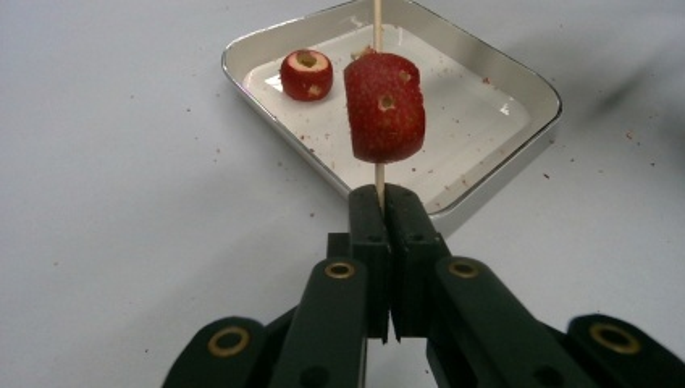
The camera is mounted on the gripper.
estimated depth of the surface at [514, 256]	0.153 metres
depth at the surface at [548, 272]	0.150 metres
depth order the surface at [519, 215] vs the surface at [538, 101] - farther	the surface at [538, 101]
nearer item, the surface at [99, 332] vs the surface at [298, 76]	the surface at [99, 332]
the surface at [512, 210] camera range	0.168 metres
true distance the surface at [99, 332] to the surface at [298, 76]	0.139 metres
